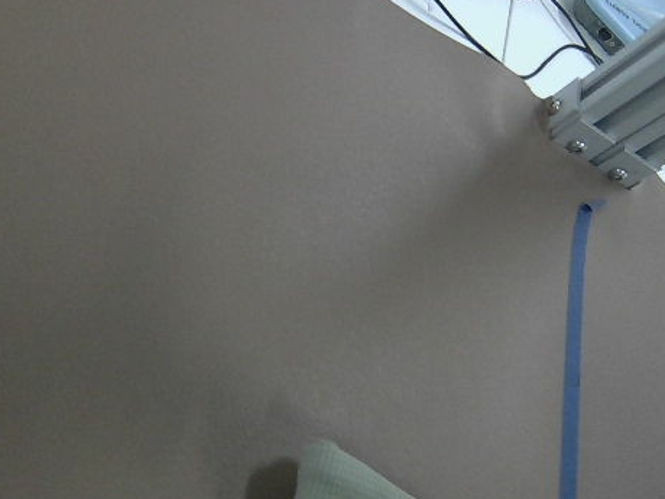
Q: Give the 3D distance separating pixel 298,339 and pixel 434,329.
A: Approximately 0.067 m
Q: Verify: pixel 434,329 has smaller depth from the camera than pixel 518,141.
A: Yes
Q: Guess how far pixel 302,308 is from the lens.
A: Approximately 0.264 m
Q: What's the distance to pixel 625,343 from the camera position?
A: Approximately 0.352 m
Q: Straight-line distance, pixel 302,308 to pixel 508,472?
A: Approximately 0.111 m
Q: camera to pixel 298,339 distance pls
A: Approximately 0.258 m
